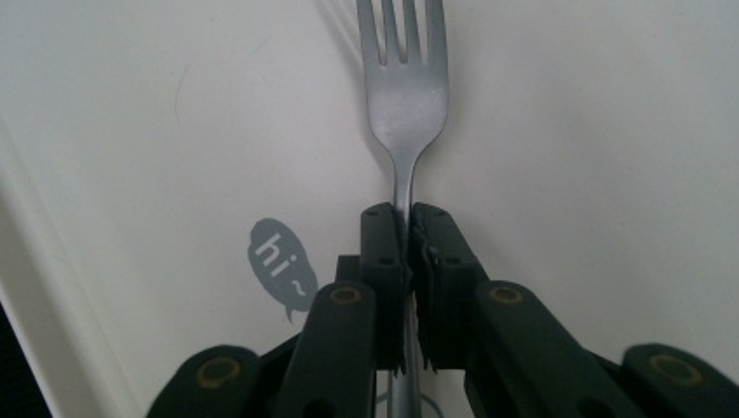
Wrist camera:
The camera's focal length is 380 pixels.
The silver metal fork located at 405,96 has a depth from the camera of 93 millimeters.
The spot at pixel 105,286 is farther from the camera than the spot at pixel 408,145 by 39 millimeters.
Along the camera's viewing axis, the spot at pixel 258,283 is 125 millimeters out.
The spot at pixel 211,305 has a depth from the camera of 127 millimeters.
The camera's distance to the spot at pixel 443,359 comes out to 76 millimeters.
The spot at pixel 211,161 lies at roughly 128 millimeters from the camera.
